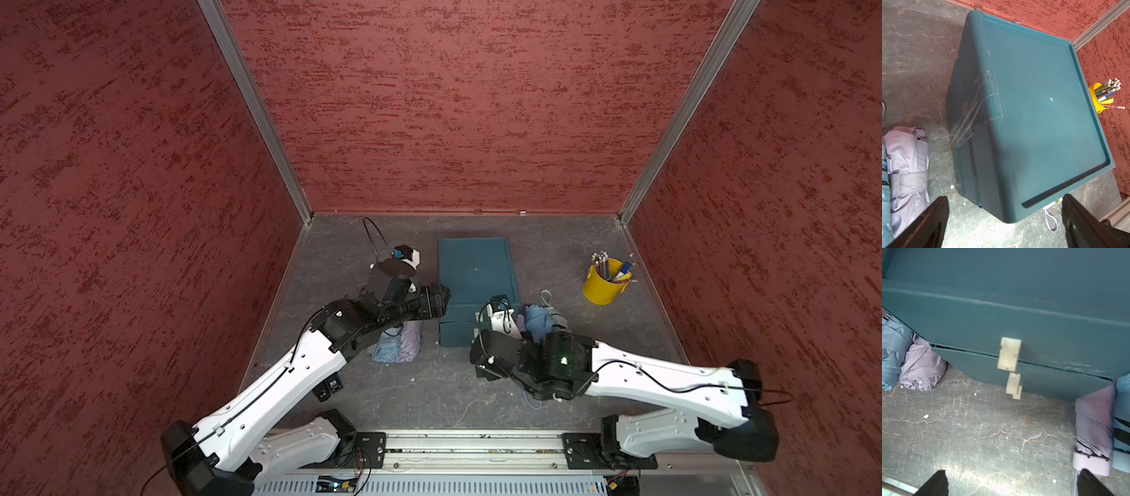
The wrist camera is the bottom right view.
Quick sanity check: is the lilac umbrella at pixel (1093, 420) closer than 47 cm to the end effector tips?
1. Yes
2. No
1.
